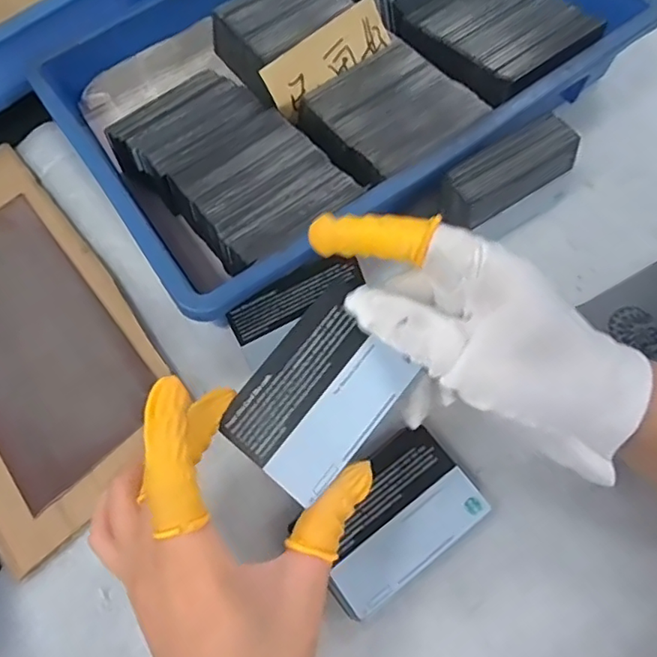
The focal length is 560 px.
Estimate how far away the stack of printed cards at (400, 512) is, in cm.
29.3
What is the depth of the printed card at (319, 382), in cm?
24.2
